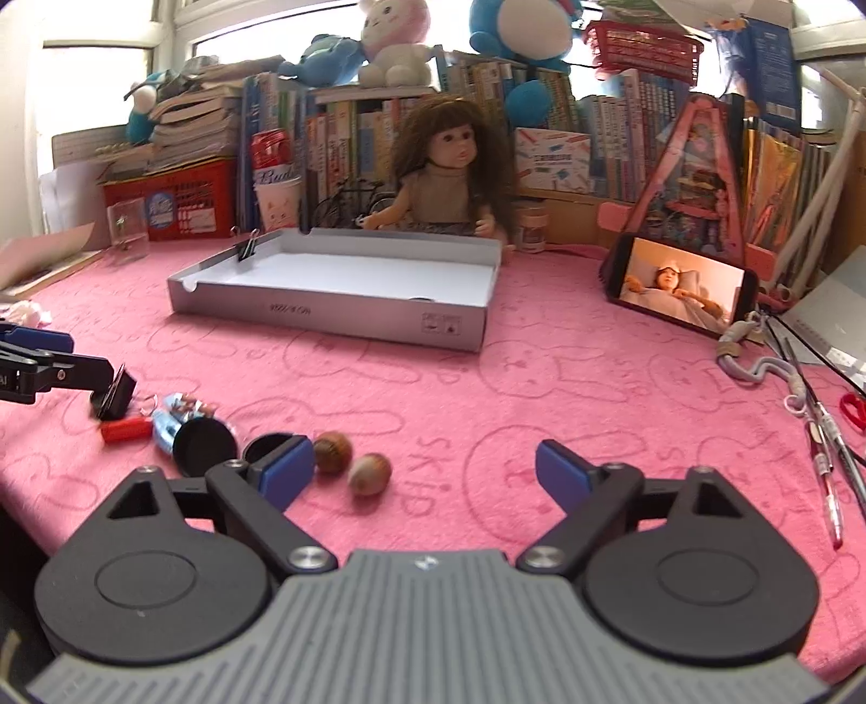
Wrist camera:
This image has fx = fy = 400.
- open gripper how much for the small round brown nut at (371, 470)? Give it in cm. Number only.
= 1.8
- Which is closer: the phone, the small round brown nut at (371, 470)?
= small round brown nut
